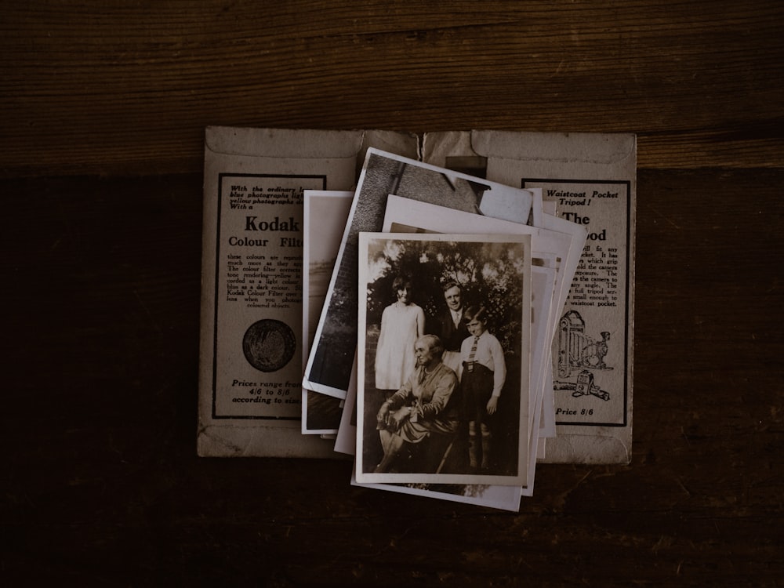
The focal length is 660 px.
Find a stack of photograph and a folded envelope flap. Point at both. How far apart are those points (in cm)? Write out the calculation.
Stack of photograph: at (433, 327), depth ≈ 22.9 cm
Folded envelope flap: at (555, 146), depth ≈ 23.4 cm
Gap across the image ≈ 7.7 cm
Depth gap = 23.4 - 22.9 = 0.5 cm
Total distance = √(gap across the image² + depth gap²) = √(7.7² + 0.5²) = 7.7 cm
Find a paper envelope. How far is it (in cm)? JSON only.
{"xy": [597, 278], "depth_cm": 23.4}
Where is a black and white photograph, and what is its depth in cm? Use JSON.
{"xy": [370, 219], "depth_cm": 23.0}
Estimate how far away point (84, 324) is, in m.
0.24
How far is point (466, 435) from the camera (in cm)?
23.0
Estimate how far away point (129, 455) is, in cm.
24.0
